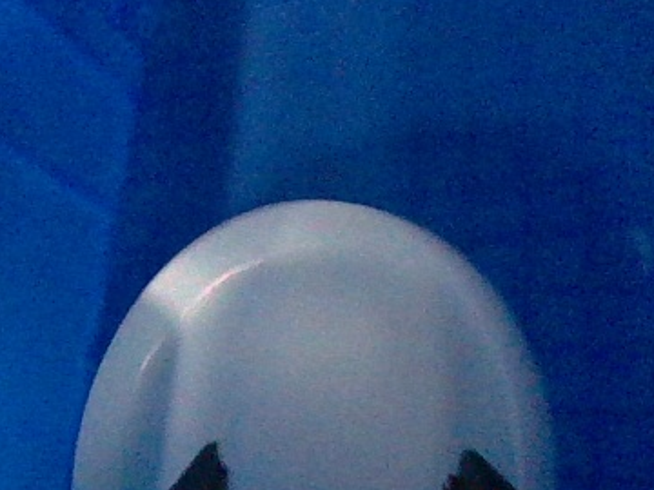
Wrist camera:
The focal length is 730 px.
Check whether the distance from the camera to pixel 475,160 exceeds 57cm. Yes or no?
no
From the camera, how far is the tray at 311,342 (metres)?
0.280m
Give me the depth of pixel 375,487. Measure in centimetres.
25.2cm
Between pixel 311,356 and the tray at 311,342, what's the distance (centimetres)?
0.6cm
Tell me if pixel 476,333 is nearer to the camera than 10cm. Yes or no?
no
